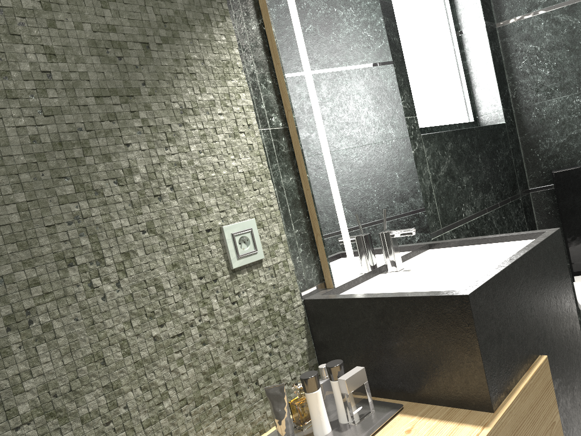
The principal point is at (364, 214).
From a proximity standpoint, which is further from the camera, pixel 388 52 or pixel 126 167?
pixel 388 52

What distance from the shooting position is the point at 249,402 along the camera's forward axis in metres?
1.45

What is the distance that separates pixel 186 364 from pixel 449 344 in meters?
0.70

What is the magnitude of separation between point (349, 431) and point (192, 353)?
477 mm

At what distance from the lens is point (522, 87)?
329cm

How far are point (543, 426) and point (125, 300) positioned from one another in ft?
4.02

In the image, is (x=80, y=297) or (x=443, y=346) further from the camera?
(x=443, y=346)

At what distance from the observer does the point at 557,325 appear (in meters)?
1.73

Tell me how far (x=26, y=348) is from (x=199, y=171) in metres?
0.60

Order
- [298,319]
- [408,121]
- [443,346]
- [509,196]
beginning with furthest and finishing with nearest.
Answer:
[509,196] → [408,121] → [298,319] → [443,346]

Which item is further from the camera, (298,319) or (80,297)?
(298,319)

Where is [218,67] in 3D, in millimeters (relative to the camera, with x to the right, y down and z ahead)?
(-449, -450, 1517)

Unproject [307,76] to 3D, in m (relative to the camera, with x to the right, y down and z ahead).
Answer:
(-0.20, -0.49, 1.76)

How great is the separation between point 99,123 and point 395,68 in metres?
1.40

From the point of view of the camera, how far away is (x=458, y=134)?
268 cm

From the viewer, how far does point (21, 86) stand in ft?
3.61

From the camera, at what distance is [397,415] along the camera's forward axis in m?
1.40

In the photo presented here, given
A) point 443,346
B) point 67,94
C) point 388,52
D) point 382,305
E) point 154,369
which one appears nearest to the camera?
point 67,94

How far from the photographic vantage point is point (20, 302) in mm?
1046

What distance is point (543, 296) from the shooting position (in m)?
1.67

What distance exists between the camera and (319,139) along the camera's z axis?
176 cm

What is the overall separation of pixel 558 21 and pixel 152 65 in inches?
106

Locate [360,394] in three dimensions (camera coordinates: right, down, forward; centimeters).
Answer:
(-12, 440, 1213)
